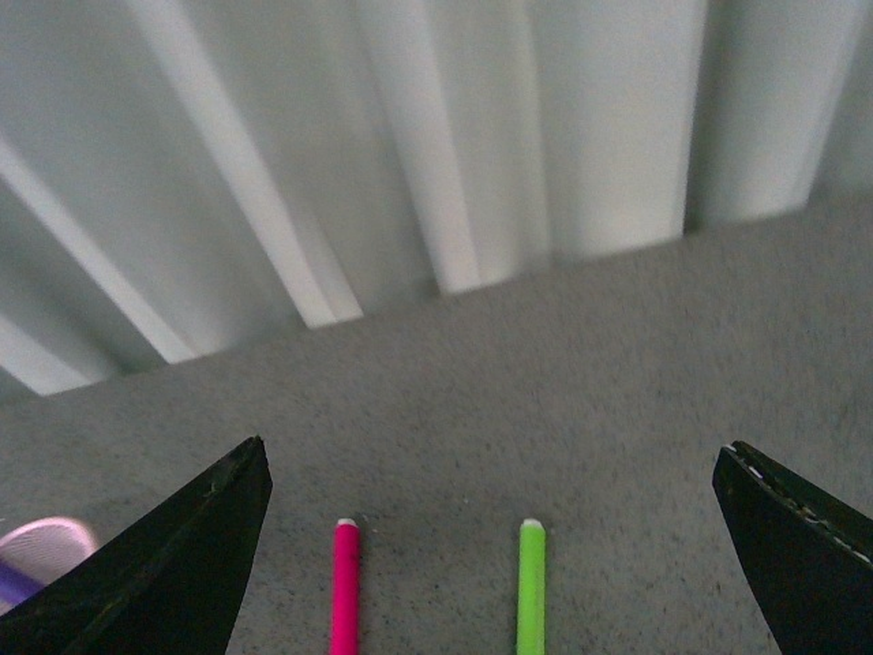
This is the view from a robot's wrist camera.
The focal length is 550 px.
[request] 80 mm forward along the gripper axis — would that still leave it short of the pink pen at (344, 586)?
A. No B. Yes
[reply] B
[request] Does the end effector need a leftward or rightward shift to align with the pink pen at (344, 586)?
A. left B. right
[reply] A
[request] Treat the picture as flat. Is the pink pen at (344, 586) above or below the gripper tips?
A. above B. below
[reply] B
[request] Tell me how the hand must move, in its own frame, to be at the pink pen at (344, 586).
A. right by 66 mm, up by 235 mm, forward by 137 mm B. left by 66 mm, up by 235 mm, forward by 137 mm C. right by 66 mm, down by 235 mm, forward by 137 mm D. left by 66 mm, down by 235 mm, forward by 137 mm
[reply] D
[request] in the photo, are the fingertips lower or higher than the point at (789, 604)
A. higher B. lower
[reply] A
